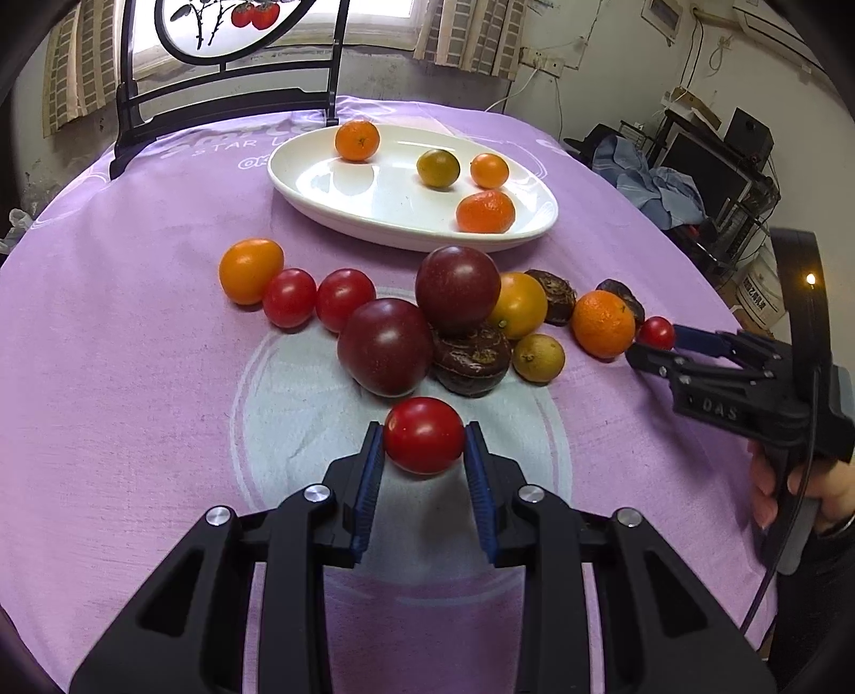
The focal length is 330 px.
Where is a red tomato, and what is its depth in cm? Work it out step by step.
Pixel: (423, 434)
Edge pixels: (384, 436), (464, 436)
Size in pixels = 464 - 384 = 80 px
Physical size: about 2.8 cm
Depth = focal length * physical size / size in pixels = 330 * 2.8 / 80 = 11.5 cm
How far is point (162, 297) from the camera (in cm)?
15.6
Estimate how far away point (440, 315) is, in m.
0.137
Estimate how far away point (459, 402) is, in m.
0.153
